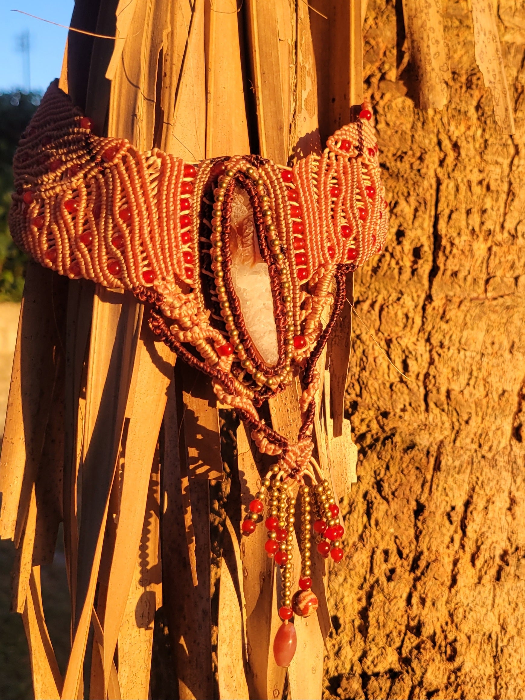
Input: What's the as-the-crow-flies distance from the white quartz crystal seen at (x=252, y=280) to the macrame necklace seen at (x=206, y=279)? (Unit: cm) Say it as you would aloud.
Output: Two centimetres.
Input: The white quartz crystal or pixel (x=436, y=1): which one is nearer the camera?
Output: The white quartz crystal.
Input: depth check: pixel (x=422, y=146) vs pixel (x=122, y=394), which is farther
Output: Pixel (x=422, y=146).
